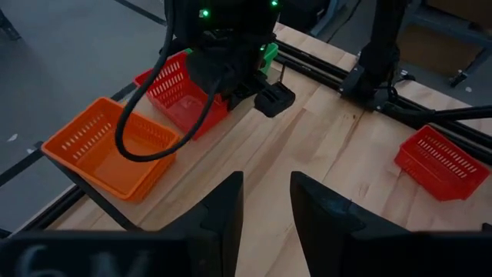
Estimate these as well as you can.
tool tip to the red basket at column 177, row 96 along axis - 38 cm
the red basket at column 177, row 96 sideways correction - 15 cm left
